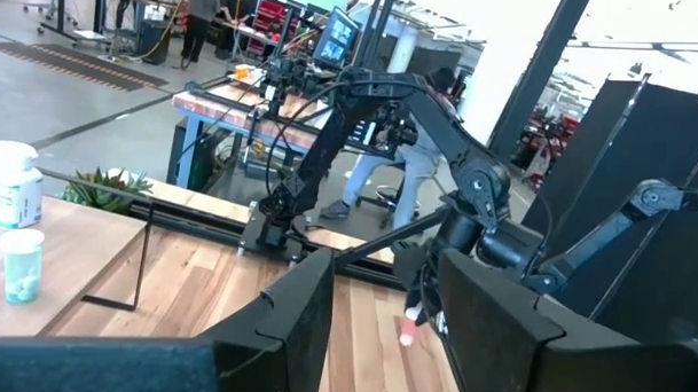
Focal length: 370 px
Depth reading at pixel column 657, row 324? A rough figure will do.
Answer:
Roughly 7 feet
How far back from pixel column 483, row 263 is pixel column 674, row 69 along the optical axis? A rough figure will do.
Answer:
Roughly 10 feet
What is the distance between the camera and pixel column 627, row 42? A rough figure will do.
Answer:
Roughly 13 feet
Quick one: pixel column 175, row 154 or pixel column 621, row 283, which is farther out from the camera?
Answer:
Pixel column 621, row 283
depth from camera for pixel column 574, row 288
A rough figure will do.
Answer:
Roughly 9 feet
